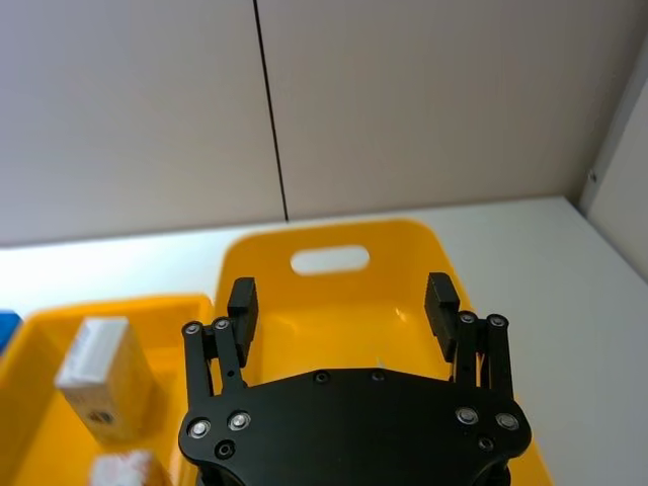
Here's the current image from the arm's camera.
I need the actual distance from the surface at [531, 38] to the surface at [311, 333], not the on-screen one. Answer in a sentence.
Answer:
Between the surface at [531, 38] and the surface at [311, 333], the distance is 39.1 centimeters.
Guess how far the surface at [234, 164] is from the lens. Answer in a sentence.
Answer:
The surface at [234, 164] sits 49.4 centimeters from the camera.
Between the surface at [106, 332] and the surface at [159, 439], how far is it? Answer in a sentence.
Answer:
In the real scene, the surface at [159, 439] and the surface at [106, 332] are separated by 10.8 centimeters, point to point.
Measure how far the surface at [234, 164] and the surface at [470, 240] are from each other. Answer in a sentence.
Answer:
The distance of the surface at [234, 164] from the surface at [470, 240] is about 31.4 centimeters.
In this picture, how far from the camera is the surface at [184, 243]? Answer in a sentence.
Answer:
Along the camera's viewing axis, the surface at [184, 243] is 54.8 centimeters out.
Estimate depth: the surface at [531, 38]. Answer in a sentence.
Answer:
The surface at [531, 38] sits 41.9 centimeters from the camera.
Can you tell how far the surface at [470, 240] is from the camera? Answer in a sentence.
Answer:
From where the picture was taken, the surface at [470, 240] is about 51.1 centimeters away.
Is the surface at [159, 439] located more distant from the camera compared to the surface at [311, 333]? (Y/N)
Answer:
N
